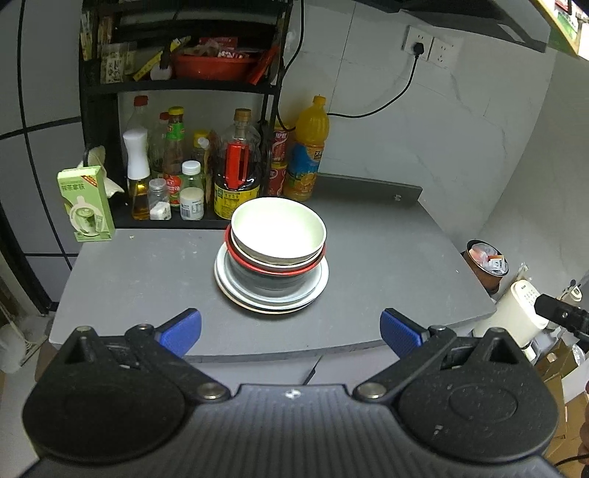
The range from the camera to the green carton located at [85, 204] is 16 in.
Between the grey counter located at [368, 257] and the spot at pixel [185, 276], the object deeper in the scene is the grey counter located at [368, 257].
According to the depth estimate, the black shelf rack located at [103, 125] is 19 in from the camera.
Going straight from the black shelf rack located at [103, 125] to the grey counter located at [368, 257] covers 27 in.
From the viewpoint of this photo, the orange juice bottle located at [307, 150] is 24 in away.
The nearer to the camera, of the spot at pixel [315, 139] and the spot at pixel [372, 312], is the spot at pixel [372, 312].
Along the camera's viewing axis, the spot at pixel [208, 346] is 15 in out.
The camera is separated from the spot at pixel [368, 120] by 26 in.
